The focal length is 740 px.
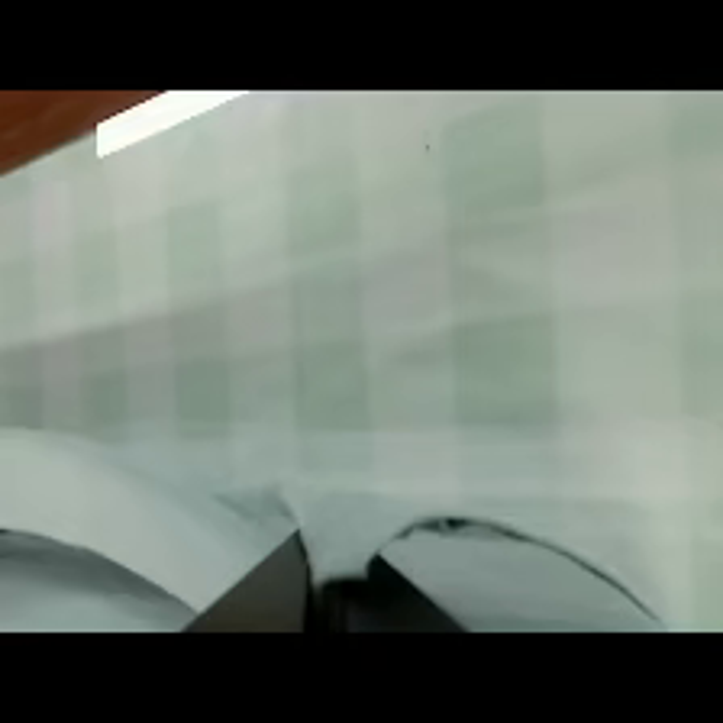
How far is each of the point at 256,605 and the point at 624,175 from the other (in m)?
0.190

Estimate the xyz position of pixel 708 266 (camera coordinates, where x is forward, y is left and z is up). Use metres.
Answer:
(0.230, -0.122, 0.042)

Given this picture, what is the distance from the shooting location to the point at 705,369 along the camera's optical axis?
9.10 inches

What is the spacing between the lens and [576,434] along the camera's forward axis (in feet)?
0.841

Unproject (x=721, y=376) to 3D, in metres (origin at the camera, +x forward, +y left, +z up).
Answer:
(0.229, -0.126, 0.008)

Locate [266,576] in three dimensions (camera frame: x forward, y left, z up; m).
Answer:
(0.158, 0.010, -0.037)

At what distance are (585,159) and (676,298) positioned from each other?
5.7cm

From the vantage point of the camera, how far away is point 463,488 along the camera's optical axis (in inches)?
11.08

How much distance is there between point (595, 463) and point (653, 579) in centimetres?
4.1

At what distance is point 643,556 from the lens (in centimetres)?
24.4

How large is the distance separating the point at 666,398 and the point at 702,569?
55 mm

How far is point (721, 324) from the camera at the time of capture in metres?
0.228

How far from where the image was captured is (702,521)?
9.20 inches

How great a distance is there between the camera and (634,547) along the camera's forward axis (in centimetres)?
24.6

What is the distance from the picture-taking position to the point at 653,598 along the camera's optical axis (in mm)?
243

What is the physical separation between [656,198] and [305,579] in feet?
0.562

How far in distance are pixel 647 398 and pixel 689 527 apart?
0.043m

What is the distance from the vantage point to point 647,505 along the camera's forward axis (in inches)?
9.57
